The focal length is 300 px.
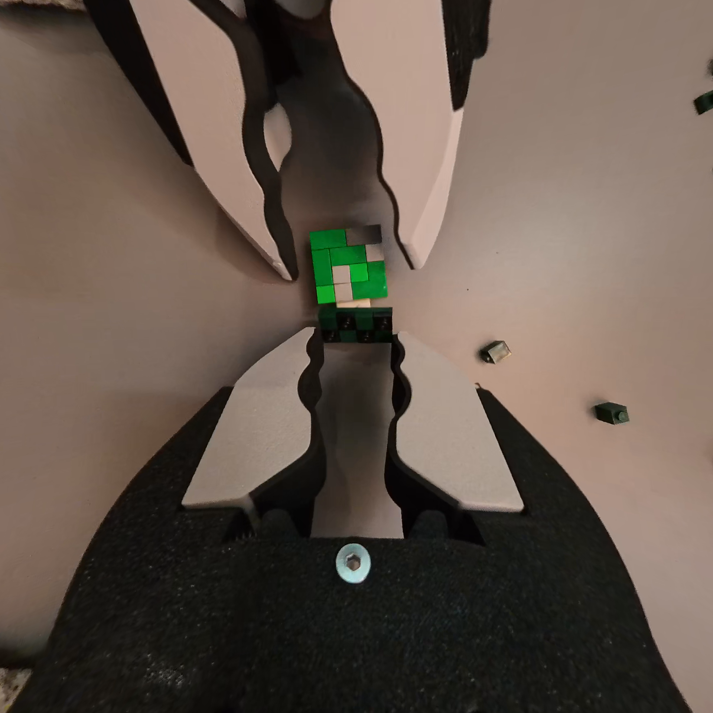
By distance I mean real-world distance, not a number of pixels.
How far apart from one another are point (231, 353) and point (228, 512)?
0.10m

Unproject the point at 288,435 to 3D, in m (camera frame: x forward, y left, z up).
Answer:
(0.077, 0.017, -0.020)

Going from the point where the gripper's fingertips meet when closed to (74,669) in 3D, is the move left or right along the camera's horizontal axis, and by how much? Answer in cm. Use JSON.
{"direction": "left", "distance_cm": 3.9}

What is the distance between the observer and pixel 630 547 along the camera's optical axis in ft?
0.53

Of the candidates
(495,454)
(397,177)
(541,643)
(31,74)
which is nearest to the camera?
(541,643)

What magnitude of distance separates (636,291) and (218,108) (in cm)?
20.1

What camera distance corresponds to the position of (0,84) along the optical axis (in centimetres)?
14.2

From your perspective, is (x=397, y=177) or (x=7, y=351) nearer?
(x=397, y=177)

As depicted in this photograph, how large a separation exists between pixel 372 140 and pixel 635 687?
0.613 feet

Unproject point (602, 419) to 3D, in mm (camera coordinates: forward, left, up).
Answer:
(153, -126, -32)

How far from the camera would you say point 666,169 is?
0.491 ft

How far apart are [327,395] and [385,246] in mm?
81

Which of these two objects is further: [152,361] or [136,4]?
[152,361]

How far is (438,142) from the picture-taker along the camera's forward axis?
89mm

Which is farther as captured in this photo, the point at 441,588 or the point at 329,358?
the point at 329,358

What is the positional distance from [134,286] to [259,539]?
0.15m

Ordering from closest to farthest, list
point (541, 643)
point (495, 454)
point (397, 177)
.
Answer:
point (541, 643), point (495, 454), point (397, 177)

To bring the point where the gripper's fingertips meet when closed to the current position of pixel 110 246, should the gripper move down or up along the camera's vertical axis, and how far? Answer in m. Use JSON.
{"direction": "up", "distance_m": 0.045}

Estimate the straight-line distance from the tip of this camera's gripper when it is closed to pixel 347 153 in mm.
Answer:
90

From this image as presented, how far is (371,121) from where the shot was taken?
0.479 ft

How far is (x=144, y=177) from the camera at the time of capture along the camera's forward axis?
0.479 ft

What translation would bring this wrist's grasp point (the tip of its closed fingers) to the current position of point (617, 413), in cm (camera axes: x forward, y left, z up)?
(0.3, -12.7, -3.8)

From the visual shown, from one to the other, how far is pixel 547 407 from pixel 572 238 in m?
0.09

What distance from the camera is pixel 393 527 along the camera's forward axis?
159mm

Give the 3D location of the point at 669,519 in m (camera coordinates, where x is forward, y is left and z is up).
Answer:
(0.161, -0.168, -0.087)

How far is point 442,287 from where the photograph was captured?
0.15 m

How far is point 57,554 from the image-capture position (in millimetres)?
156
